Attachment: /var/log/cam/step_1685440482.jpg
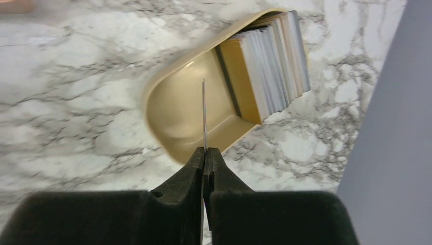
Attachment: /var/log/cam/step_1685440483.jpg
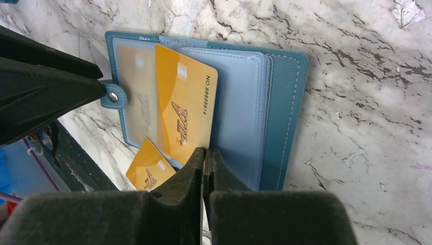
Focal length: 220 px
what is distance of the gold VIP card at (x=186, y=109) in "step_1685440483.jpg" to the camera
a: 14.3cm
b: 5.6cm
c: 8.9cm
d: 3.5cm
a
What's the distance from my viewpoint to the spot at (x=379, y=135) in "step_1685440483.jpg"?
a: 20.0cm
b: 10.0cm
b
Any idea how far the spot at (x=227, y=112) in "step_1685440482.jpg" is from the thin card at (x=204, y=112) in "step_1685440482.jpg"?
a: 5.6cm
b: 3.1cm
b
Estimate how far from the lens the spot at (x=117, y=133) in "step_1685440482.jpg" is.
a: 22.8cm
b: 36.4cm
a
